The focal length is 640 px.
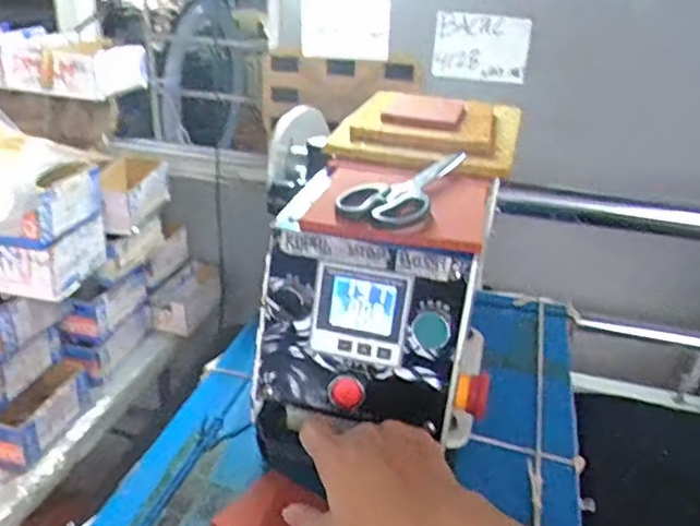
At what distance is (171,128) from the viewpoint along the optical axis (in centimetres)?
150.1

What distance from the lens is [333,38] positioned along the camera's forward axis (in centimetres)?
112.3

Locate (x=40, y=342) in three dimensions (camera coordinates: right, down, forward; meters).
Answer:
(-0.468, 0.120, 0.963)

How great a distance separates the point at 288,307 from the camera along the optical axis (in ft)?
1.59

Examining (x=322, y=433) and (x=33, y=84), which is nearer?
(x=322, y=433)

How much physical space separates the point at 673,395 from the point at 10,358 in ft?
3.56

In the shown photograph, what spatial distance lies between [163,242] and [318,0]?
528mm

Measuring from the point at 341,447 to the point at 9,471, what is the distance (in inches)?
28.76

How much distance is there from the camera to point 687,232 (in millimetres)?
751

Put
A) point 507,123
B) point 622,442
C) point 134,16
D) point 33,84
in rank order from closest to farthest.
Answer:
point 507,123
point 622,442
point 33,84
point 134,16

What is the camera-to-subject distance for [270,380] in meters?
0.50

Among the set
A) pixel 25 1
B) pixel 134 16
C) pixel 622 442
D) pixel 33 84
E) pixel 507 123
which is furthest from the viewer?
pixel 25 1

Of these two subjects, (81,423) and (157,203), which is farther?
(157,203)

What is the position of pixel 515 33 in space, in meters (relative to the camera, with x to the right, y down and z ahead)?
(0.264, -0.367, 1.016)

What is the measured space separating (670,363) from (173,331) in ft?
2.93

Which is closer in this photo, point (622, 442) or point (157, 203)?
point (622, 442)

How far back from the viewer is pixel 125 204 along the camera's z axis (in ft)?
3.47

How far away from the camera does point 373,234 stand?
0.47 meters

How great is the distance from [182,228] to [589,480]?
0.92 m

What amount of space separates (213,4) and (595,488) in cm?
138.0

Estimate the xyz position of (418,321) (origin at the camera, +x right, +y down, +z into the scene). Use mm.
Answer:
(49, 42, 461)

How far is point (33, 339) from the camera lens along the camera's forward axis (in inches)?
37.01

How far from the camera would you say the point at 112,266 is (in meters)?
1.07
